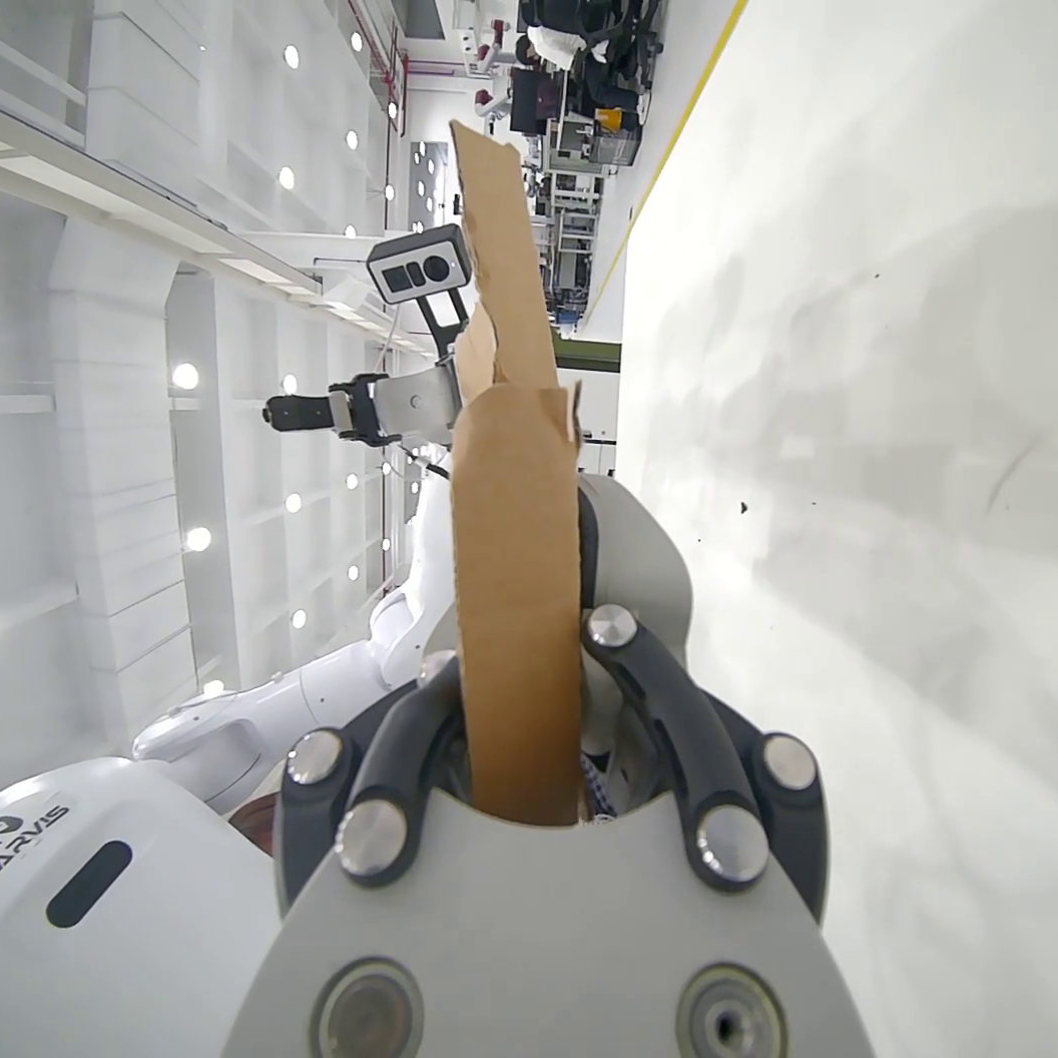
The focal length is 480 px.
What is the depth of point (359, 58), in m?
5.149
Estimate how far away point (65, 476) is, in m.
3.487
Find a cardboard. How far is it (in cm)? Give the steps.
Position in the image: (513, 472)
Edges: (451, 475), (576, 472)
Span in pixels = sqrt((576 - 451)**2 + (475 - 472)**2) = 125 px
Physical span ~ 2.0 cm
Distance = focal length * physical span / span in pixels = 480 * 2.0 / 125 = 7.7 cm
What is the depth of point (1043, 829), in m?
0.106
